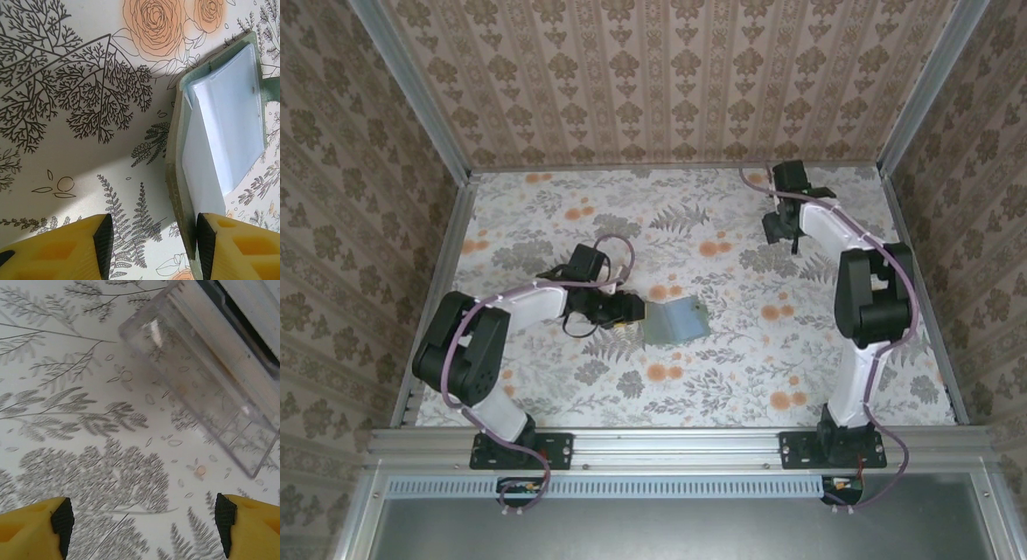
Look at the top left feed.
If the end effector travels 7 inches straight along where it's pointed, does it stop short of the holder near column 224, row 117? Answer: No
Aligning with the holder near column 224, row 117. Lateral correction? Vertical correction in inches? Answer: Right: 1.9 inches, up: 0.8 inches
